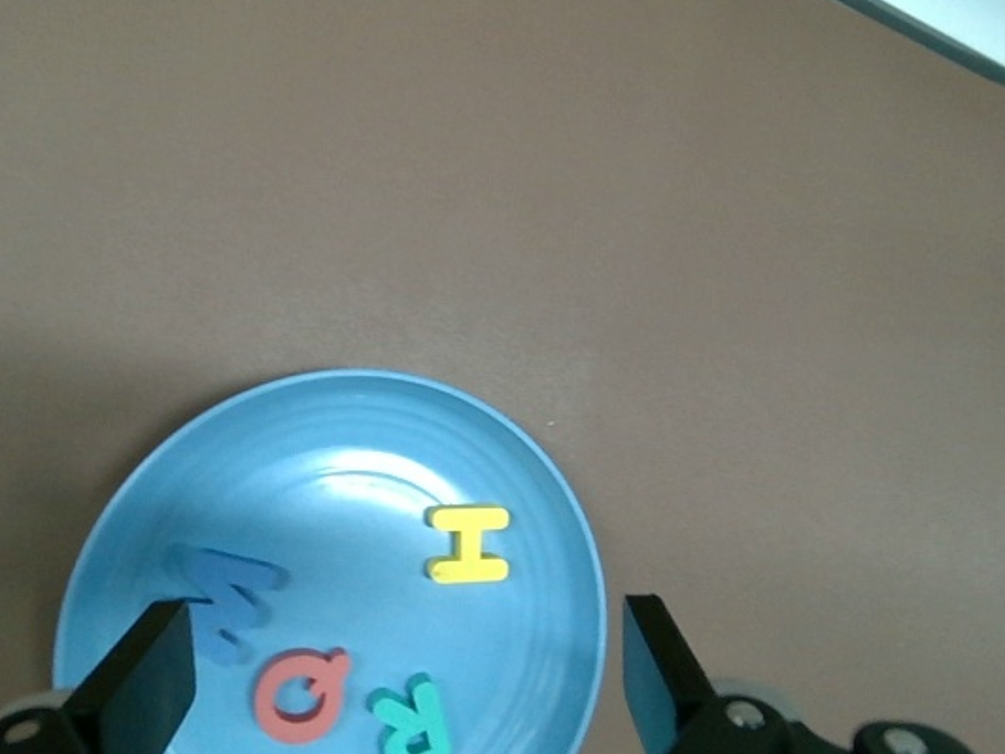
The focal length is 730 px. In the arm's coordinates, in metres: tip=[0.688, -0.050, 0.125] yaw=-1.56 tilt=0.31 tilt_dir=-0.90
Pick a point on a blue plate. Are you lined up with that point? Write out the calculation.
Blue plate: at (284, 513)
Going straight down, the gripper lands at: (347, 519)
Gap right in the image ~ -0.025 m
Gap up in the image ~ 0.003 m
Image right, in the arm's axes = (cos(yaw), sin(yaw)) = (cos(-1.56), sin(-1.56)) = (0.011, -1.000)
Image up, in the arm's axes = (-sin(yaw), cos(yaw)) = (1.000, 0.011)
Move = gap right * image right + gap up * image up = -0.025 * (0.011, -1.000) + 0.003 * (1.000, 0.011) = (0.003, 0.025) m
Target = tip + move = (0.688, -0.050) + (0.003, 0.025) = (0.691, -0.025) m
Length of the move = sqrt(0.003**2 + 0.025**2) = 0.025 m
Lined up (within 0.02 m)? 0.025 >= 0.02, so no
